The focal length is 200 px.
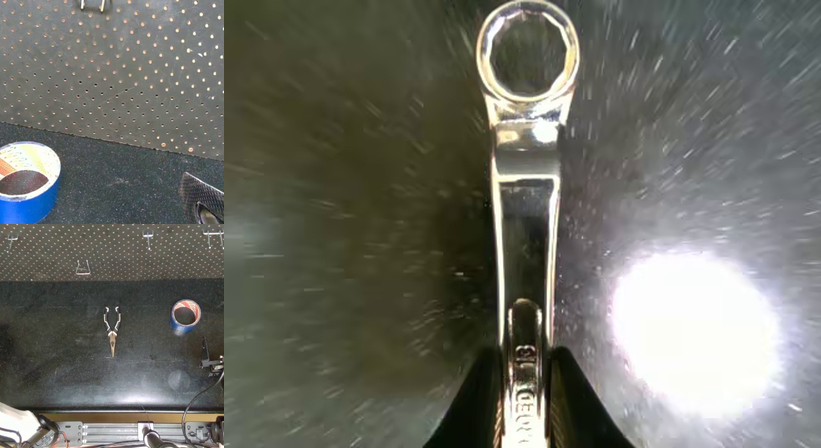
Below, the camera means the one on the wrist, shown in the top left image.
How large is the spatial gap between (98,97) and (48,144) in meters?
0.118

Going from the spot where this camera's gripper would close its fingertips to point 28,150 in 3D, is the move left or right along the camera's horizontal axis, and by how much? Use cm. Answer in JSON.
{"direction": "left", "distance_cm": 9.8}

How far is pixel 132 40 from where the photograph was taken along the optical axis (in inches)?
12.03

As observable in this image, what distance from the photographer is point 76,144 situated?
35.9cm

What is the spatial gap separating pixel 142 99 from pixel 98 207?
0.181m

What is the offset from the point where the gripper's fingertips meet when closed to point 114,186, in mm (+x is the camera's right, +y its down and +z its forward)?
(16, 77, 197)

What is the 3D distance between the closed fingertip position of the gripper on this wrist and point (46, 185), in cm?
13.8

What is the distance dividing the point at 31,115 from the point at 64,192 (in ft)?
0.530

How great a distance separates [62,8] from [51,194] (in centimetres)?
25.0

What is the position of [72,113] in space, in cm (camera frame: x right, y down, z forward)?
(-7.1, 0.3, 35.8)

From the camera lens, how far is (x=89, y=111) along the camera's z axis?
0.356m

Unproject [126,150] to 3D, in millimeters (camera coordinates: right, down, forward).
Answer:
(25, 69, 373)

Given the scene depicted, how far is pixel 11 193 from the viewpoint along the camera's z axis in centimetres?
24.5

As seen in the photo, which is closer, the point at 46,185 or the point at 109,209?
the point at 46,185

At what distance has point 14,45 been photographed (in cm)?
30.5

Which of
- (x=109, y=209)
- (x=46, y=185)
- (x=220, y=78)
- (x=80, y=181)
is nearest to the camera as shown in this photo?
(x=46, y=185)

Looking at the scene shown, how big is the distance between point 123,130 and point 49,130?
0.452 ft

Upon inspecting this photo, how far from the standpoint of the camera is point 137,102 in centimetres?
34.9

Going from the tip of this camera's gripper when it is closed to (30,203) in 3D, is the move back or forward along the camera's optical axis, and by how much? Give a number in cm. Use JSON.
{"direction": "forward", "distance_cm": 9.7}

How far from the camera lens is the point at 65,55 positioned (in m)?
0.314

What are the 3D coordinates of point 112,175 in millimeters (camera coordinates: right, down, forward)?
(0, 97, 313)

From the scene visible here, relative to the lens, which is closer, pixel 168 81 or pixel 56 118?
pixel 168 81

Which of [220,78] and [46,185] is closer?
[46,185]

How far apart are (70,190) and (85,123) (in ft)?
0.425

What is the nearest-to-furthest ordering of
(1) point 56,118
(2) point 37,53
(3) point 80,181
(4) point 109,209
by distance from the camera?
(4) point 109,209 < (3) point 80,181 < (2) point 37,53 < (1) point 56,118

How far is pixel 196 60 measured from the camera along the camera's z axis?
32.0 centimetres

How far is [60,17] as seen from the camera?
0.949 feet
